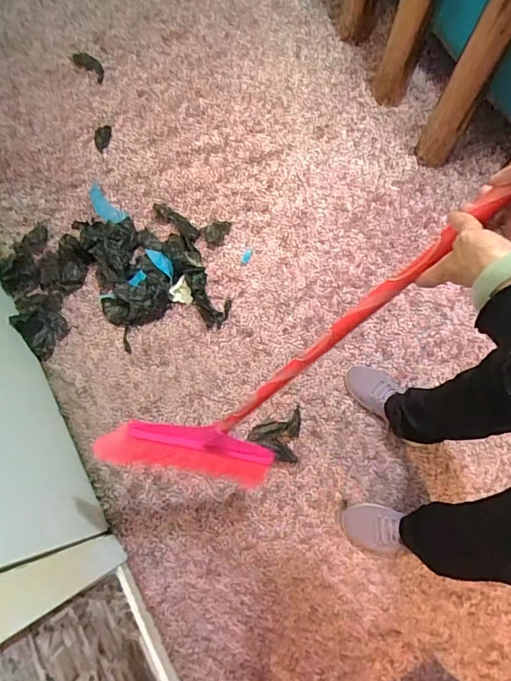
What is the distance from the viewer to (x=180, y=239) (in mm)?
1190

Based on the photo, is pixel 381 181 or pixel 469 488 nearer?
pixel 469 488

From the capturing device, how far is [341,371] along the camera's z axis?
1.136 m

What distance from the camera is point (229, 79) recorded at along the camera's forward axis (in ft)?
4.523

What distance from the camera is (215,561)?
39.12 inches

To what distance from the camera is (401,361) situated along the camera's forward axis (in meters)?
1.152

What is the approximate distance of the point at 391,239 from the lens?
1.233 m

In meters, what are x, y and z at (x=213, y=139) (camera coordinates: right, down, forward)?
(-0.122, -0.577, 1.319)

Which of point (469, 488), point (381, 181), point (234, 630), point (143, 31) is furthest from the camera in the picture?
point (143, 31)

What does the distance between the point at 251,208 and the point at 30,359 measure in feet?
2.243

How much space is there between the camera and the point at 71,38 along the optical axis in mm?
1420

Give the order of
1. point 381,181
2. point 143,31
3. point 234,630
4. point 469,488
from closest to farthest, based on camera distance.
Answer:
point 234,630
point 469,488
point 381,181
point 143,31

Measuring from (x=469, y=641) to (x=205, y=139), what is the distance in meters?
1.387

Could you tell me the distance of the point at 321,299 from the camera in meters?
1.184

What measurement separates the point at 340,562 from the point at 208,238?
842 mm

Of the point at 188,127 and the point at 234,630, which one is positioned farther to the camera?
the point at 188,127

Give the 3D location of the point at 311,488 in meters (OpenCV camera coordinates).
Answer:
(0.127, 0.336, 1.046)

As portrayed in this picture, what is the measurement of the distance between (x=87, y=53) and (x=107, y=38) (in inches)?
3.08

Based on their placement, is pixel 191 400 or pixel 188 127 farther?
pixel 188 127

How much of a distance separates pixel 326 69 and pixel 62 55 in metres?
0.804

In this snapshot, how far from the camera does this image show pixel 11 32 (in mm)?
1413

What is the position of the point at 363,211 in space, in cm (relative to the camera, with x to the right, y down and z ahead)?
(29.9, -35.5, 126.7)

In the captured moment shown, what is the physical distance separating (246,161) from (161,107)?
310 mm
